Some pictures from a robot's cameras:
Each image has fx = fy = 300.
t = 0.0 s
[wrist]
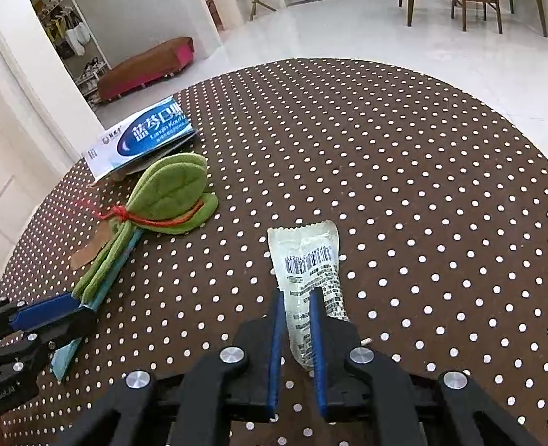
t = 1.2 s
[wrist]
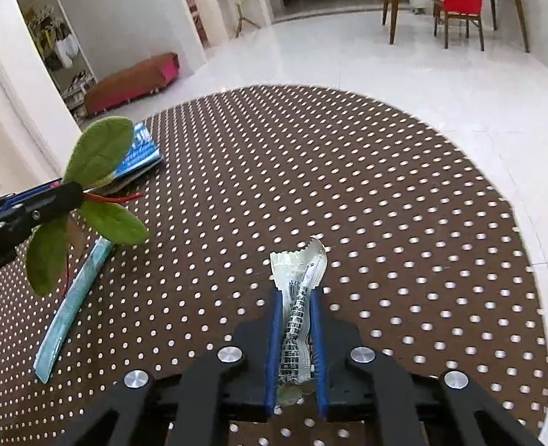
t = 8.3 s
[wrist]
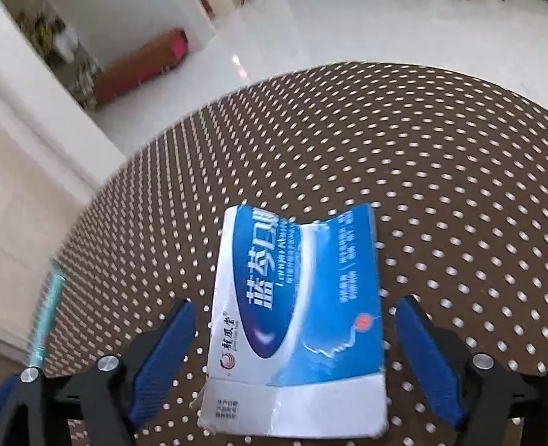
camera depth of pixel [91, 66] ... 2740 mm
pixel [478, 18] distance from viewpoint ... 1394 mm
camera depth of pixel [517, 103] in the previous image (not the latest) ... 1313 mm
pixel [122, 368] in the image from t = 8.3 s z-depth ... 66 mm
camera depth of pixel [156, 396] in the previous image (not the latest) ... 68 mm
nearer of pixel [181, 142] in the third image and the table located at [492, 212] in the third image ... the table located at [492, 212] in the third image
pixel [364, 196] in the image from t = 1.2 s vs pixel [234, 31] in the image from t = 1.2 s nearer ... pixel [364, 196] in the image from t = 1.2 s
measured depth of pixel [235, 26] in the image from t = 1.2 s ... 3669 mm
